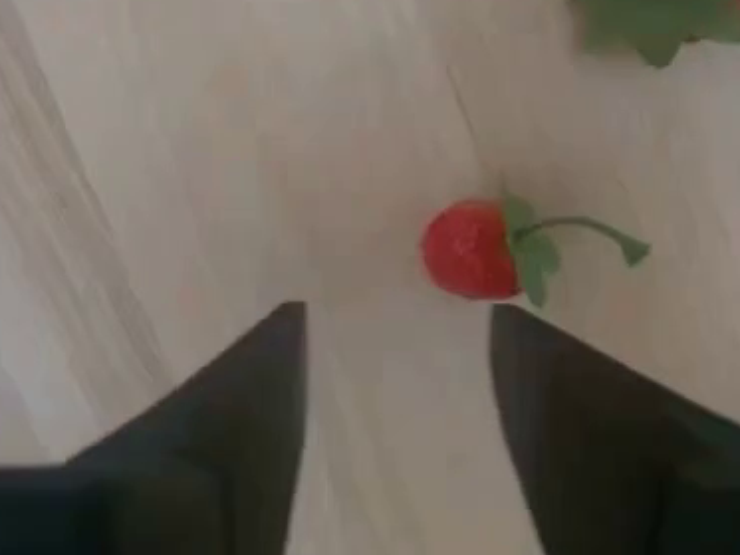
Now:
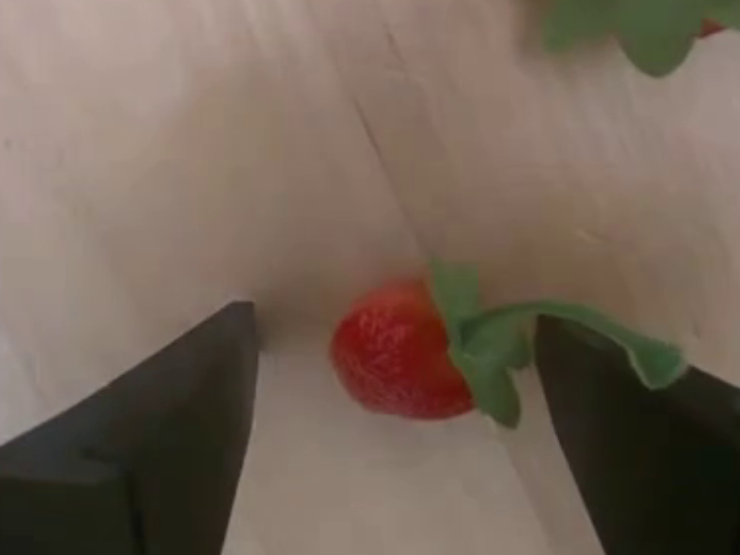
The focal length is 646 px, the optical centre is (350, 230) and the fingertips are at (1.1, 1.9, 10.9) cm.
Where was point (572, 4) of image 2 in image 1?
[605, 18]
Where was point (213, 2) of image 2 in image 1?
[357, 6]
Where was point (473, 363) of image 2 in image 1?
[521, 258]
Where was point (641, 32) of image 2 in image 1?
[648, 38]
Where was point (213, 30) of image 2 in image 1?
[356, 24]
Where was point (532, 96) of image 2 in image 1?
[577, 79]
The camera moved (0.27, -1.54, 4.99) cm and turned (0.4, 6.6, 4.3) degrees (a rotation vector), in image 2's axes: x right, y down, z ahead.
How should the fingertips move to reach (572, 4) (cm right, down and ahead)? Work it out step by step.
Same point in image 1: (605, 18)
Lens distortion: small
Corrected for the turn = (605, 18) rotated by (-0.4, -6.6, -4.3) degrees = (506, 15)
Parallax in x = 506 - 572 = -66 px
Pixels from centre = 506 - 350 = 156 px
Depth = (focal length × move right - pixels from centre × move ahead) / parallax = (646 × 0.27 - 156 × 4.99) / (-66) = (174.42 - 778.44) / (-66) = -604.02 / (-66) = 9.2 cm
Right of the camera = (x - centre x) × depth / focal length = (572 - 350) × 9.2 / 646 = 3.2 cm
Down from the camera = (y - centre y) × depth / focal length = (4 - 230) × 9.2 / 646 = -3.2 cm
From the fingertips = (right, down, depth) - fingertips = (3.2, -3.2, 9.2) - (1.1, 1.9, 10.9) = (2.1, -5.1, -1.7) cm
Between the fingers? no
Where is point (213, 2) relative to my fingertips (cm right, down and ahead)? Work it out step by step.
Same point in image 1: (357, 6)
Lens distortion: small
Corrected for the turn = (357, 6) rotated by (-0.4, -6.6, -4.3) degrees = (266, 12)
Parallax in x = 266 - 213 = 53 px
Pixels from centre = 266 - 350 = -84 px
Depth = (focal length × move right - pixels from centre × move ahead) / parallax = (646 × 0.27 - (-84) × 4.99) / 53 = (174.42 - (-419.16)) / 53 = 593.58 / 53 = 11.2 cm
Right of the camera = (x - centre x) × depth / focal length = (213 - 350) × 11.2 / 646 = -2.4 cm
Down from the camera = (y - centre y) × depth / focal length = (2 - 230) × 11.2 / 646 = -4.0 cm
From the fingertips = (right, down, depth) - fingertips = (-2.4, -4.0, 11.2) - (1.1, 1.9, 10.9) = (-3.5, -5.9, 0.3) cm
Between the fingers? no
